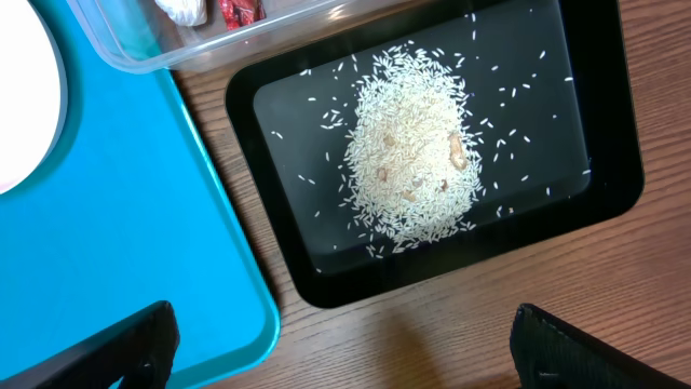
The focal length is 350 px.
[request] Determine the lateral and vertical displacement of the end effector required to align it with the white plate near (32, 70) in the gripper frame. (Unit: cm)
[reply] left: 23 cm / up: 5 cm
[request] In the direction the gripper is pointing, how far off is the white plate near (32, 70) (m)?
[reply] 0.20 m
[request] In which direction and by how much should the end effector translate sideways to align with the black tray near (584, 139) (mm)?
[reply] right: 198 mm
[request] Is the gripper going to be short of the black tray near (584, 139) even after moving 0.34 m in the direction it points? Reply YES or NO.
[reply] NO
